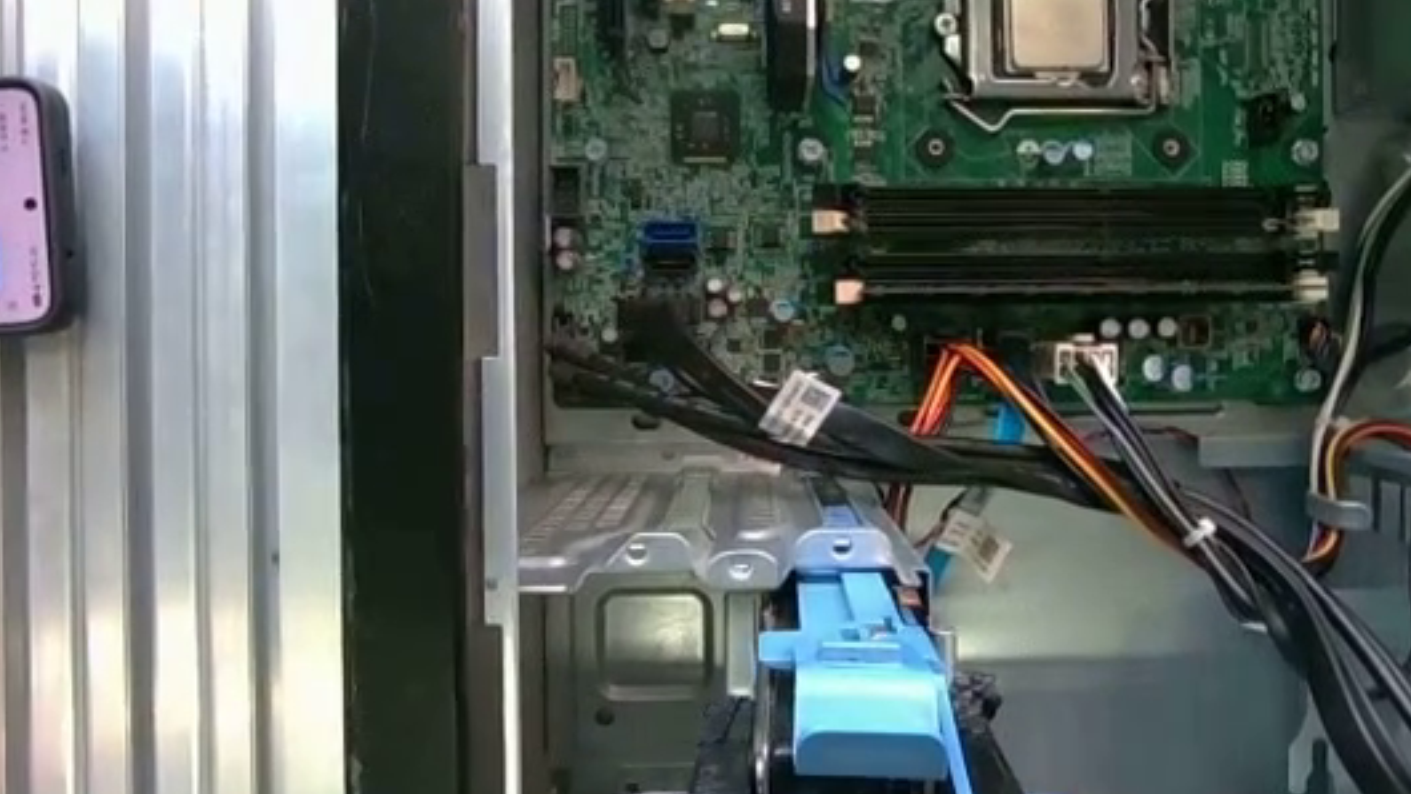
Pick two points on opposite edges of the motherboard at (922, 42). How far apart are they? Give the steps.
True size ≈ 24.5 cm
Edge pixels: (552, 42), (1324, 42)
Size in the image = 1324 − 552 = 772 px
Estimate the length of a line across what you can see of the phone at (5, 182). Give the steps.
True size ≈ 7.9 cm
Edge pixels: (5, 78), (5, 334)
Size in the image = 334 − 78 = 256 px
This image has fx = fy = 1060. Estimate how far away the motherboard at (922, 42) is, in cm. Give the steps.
Depth = focal length × true size ÷ size in the image = 1060 × 24.5 ÷ 772 = 33.6 cm
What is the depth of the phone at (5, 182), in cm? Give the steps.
Depth = focal length × true size ÷ size in the image = 1060 × 7.9 ÷ 256 = 32.7 cm
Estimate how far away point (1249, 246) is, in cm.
32.6
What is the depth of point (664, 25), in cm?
32.6
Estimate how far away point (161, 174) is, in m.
0.337
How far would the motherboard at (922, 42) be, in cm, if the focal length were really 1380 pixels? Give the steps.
Depth = focal length × true size ÷ size in the image = 1380 × 24.5 ÷ 772 = 43.8 cm
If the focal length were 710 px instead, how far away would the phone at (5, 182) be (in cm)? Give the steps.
Depth = focal length × true size ÷ size in the image = 710 × 7.9 ÷ 256 = 21.9 cm
